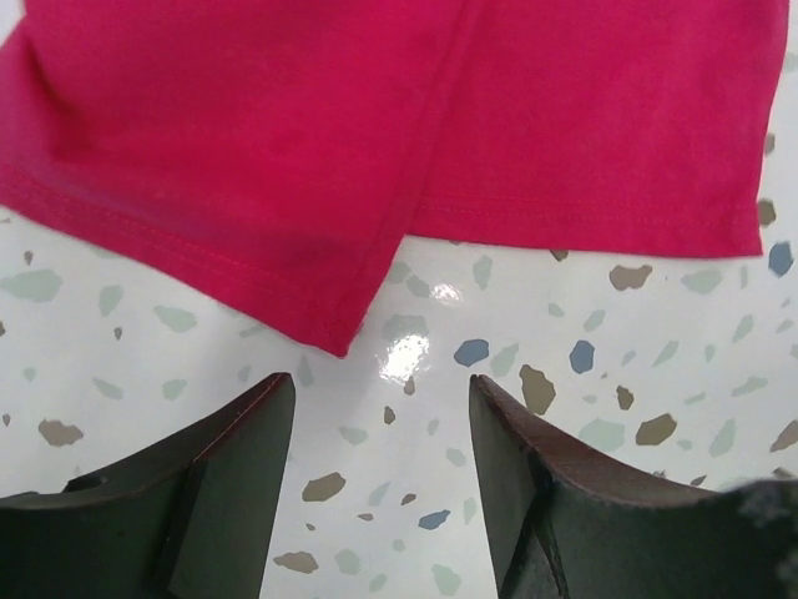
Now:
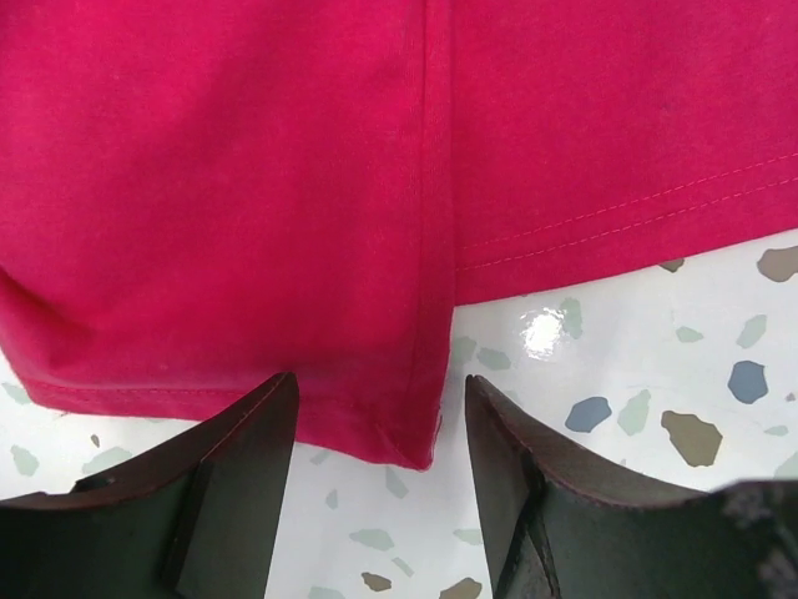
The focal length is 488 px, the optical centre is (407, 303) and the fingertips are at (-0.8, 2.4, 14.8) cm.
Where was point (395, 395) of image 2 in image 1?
[339, 289]
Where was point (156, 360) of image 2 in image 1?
[152, 189]
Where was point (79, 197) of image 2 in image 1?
[142, 23]
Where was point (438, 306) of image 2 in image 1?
[394, 229]
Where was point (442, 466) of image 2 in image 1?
[349, 361]
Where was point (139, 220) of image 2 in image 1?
[182, 67]
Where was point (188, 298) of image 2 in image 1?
[196, 151]
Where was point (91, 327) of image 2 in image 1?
[96, 141]
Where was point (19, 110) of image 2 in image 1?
out of view
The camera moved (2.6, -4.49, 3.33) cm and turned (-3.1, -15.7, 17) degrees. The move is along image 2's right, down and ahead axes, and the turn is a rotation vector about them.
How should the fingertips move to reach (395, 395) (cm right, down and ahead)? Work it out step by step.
Same point in image 1: (339, 289)
Lens distortion: small
Corrected for the turn = (339, 289) rotated by (3.1, 15.7, -17) degrees = (467, 263)
Shift in y = 263 - 395 = -132 px
Pixels from centre = 263 - 303 = -40 px
Depth = (focal length * move down - pixels from centre * move ahead) / shift = (488 * (-4.49) - (-40) * 3.33) / (-132) = (-2191.12 - (-133.2)) / (-132) = -2057.92 / (-132) = 15.6 cm
Right of the camera = (x - centre x) * depth / focal length = (395 - 407) * 15.6 / 488 = -0.4 cm
Down from the camera = (y - centre y) * depth / focal length = (395 - 303) * 15.6 / 488 = 2.9 cm
Offset = (right, down, depth) - fingertips = (-0.4, 2.9, 15.6) - (-0.8, 2.4, 14.8) = (0.4, 0.5, 0.8) cm
Between the fingers? yes
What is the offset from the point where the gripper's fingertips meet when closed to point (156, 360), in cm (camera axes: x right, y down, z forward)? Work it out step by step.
Same point in image 1: (152, 189)
Lens distortion: small
Corrected for the turn = (152, 189) rotated by (3.1, 15.7, -17) degrees = (278, 228)
Shift in y = 228 - 360 = -132 px
Pixels from centre = 228 - 303 = -75 px
Depth = (focal length * move down - pixels from centre * move ahead) / shift = (488 * (-4.49) - (-75) * 3.33) / (-132) = (-2191.12 - (-249.75)) / (-132) = -1941.37 / (-132) = 14.7 cm
Right of the camera = (x - centre x) * depth / focal length = (156 - 407) * 14.7 / 488 = -7.6 cm
Down from the camera = (y - centre y) * depth / focal length = (360 - 303) * 14.7 / 488 = 1.7 cm
Offset = (right, down, depth) - fingertips = (-7.6, 1.7, 14.7) - (-0.8, 2.4, 14.8) = (-6.8, -0.7, -0.1) cm
Between the fingers? no
